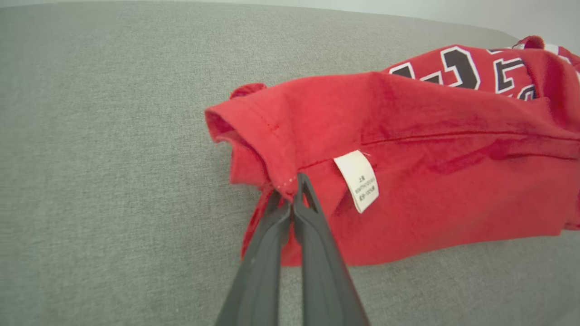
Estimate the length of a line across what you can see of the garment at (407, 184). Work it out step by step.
Real size ≈ 12.7 cm
Edge pixels: (389, 67), (419, 253)
Size in the image = √((419 - 389)² + (253 - 67)²) = 188 px
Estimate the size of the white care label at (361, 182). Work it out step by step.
Real size ≈ 3.0 cm
Edge pixels: (348, 153), (371, 203)
Size in the image = √((371 - 348)² + (203 - 153)²) = 55 px
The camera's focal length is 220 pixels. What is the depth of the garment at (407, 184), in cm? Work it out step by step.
Depth = focal length × real size / size in the image = 220 × 12.7 / 188 = 14.9 cm
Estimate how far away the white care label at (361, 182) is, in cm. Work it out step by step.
Depth = focal length × real size / size in the image = 220 × 3.0 / 55 = 12.0 cm
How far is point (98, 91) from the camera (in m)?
0.165
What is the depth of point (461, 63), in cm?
16.3
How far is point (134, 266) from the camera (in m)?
0.112
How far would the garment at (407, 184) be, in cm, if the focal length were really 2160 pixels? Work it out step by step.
Depth = focal length × real size / size in the image = 2160 × 12.7 / 188 = 145.9 cm
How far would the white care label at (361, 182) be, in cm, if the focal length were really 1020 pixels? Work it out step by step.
Depth = focal length × real size / size in the image = 1020 × 3.0 / 55 = 55.6 cm
